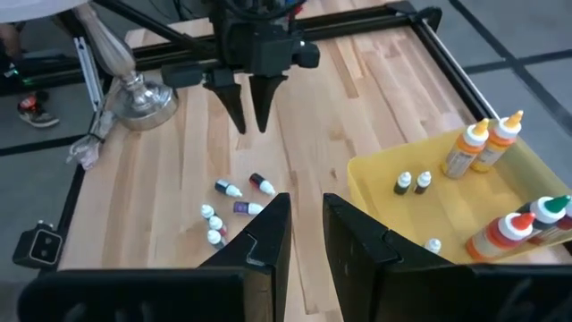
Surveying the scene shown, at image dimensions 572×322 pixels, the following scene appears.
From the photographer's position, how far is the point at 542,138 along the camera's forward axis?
1457 mm

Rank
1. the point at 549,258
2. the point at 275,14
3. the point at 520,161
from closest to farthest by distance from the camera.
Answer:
the point at 275,14 < the point at 549,258 < the point at 520,161

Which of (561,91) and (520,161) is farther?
(561,91)

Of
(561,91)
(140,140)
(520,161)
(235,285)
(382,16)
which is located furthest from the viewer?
(561,91)

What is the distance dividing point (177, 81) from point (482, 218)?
0.448 metres

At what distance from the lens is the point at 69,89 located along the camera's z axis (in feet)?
6.643

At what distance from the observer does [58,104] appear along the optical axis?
76.72 inches

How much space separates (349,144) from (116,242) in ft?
1.368

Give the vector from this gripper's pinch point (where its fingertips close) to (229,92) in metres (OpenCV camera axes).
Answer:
(-0.071, -0.093, 0.215)

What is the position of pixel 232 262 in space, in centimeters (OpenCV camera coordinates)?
(-1.0, 2.1, 5.9)

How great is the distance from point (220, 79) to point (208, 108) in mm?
300

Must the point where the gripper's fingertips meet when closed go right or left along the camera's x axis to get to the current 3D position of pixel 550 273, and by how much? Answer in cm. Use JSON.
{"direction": "right", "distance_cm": 2.2}

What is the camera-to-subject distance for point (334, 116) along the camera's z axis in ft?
1.823

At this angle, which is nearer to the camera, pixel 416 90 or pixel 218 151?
pixel 218 151

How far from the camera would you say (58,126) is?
1826 millimetres

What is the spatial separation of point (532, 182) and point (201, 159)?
526 mm

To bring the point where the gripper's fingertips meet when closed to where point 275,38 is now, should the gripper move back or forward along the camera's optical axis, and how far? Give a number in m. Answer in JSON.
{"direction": "forward", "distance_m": 0.161}

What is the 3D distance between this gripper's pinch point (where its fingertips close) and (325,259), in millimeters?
329

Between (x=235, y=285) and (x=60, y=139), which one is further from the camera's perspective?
(x=60, y=139)

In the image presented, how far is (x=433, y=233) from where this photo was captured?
41.5cm

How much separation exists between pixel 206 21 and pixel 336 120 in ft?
1.575

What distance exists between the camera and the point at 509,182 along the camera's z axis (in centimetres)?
44.4

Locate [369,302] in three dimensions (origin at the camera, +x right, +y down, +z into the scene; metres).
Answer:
(0.021, 0.035, 0.069)

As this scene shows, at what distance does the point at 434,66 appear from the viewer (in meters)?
0.609

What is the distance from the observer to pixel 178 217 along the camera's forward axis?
468mm

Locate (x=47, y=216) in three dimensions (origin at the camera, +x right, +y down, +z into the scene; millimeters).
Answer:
(-1197, 294, 1456)

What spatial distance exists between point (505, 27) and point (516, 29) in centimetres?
6.7
